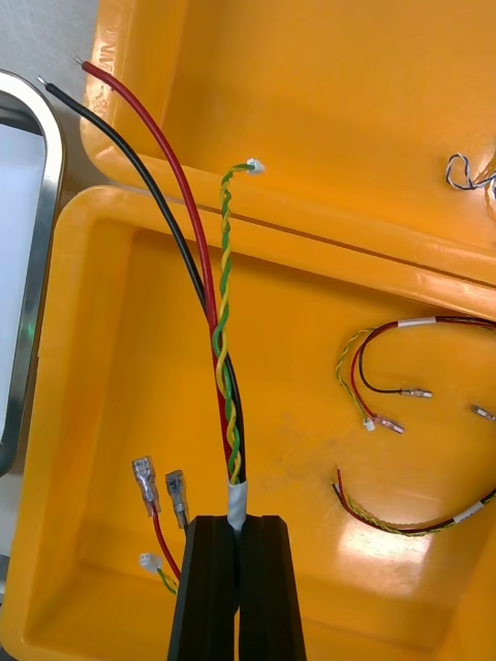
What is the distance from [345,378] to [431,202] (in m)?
0.122

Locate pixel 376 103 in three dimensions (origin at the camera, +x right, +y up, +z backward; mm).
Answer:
(79, 131, -234)

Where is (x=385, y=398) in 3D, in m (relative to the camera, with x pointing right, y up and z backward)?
(0.099, -0.046, -0.275)

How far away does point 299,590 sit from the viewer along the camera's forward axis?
0.316 metres

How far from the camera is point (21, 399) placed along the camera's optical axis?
10.15 inches

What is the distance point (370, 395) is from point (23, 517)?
0.228m

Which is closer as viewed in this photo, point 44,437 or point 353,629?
point 44,437

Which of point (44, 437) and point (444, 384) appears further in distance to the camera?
point (444, 384)

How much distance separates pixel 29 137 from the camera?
24.3cm

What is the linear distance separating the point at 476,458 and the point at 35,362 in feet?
1.000

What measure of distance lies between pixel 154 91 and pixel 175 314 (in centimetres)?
13.0

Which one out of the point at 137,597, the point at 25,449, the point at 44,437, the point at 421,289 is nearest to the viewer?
the point at 421,289

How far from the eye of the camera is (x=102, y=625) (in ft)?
0.932

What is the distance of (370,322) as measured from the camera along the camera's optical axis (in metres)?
0.264

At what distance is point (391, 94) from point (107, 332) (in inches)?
8.77

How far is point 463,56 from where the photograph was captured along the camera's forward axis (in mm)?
226

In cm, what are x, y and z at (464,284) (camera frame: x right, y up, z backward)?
(10.8, 2.2, -19.4)

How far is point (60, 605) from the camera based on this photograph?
28.5 centimetres

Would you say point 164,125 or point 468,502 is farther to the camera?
point 468,502

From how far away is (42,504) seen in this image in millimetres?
233

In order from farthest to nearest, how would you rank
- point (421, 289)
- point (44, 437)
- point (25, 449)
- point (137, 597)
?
point (137, 597), point (25, 449), point (44, 437), point (421, 289)

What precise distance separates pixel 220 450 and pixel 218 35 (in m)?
0.260

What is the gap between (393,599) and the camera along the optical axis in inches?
12.42
